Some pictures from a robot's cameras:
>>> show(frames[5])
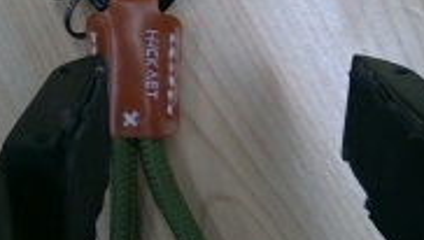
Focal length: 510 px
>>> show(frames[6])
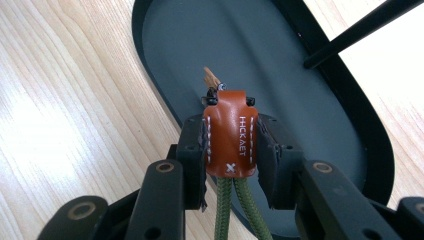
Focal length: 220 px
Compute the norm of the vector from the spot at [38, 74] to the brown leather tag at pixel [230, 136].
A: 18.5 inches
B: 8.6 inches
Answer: B
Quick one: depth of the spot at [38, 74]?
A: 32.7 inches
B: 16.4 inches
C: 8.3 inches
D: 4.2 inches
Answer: C
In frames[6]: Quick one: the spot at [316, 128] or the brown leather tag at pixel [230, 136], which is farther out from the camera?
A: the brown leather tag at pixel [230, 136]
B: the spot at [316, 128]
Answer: B
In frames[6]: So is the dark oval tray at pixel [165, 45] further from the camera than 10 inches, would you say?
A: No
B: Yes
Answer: A
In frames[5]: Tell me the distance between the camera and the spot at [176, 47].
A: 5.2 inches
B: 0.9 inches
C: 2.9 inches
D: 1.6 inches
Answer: A
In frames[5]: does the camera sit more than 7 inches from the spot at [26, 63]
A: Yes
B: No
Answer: B
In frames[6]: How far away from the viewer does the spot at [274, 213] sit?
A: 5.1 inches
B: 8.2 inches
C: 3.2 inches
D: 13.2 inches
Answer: B
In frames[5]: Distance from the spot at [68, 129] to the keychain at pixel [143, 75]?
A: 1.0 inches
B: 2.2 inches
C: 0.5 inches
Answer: B
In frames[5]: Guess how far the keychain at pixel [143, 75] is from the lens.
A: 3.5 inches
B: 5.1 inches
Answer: B
